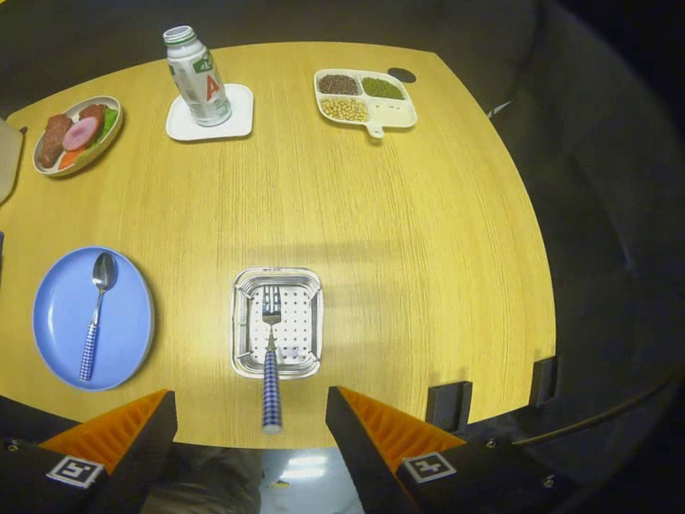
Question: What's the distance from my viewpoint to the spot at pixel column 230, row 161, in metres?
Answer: 0.394 metres

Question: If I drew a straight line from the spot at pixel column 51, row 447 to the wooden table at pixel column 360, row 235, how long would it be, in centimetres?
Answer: 36.2 centimetres

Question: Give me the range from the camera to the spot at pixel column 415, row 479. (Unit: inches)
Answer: 2.6 inches

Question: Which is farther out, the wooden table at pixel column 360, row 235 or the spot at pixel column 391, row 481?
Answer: The wooden table at pixel column 360, row 235

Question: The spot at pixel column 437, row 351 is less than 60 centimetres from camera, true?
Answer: Yes

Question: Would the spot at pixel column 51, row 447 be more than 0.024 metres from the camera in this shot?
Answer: Yes

